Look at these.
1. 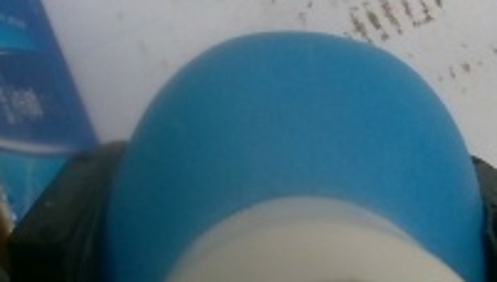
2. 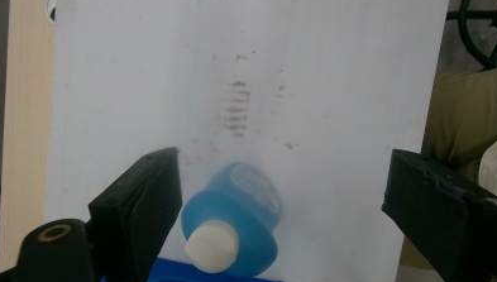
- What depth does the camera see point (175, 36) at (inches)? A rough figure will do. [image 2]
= 14
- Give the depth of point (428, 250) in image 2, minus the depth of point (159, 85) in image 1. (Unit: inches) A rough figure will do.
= -12
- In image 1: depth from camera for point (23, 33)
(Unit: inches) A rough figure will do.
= 12
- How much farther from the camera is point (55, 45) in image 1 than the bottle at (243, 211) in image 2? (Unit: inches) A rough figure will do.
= 6
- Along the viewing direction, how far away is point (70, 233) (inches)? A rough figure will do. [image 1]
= 3
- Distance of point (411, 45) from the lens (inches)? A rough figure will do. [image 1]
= 15
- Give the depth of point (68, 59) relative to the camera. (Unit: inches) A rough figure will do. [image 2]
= 15
